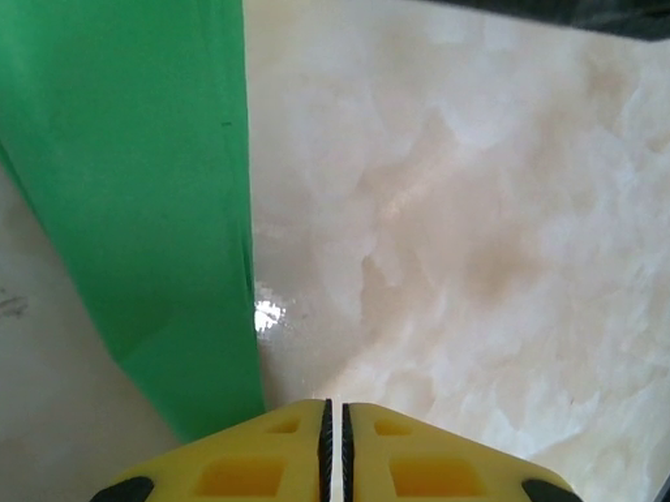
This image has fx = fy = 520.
How distant is the paper located at <121, 157> from the gripper fingertips? (in metres) Return JSON. Answer: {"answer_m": 0.060}
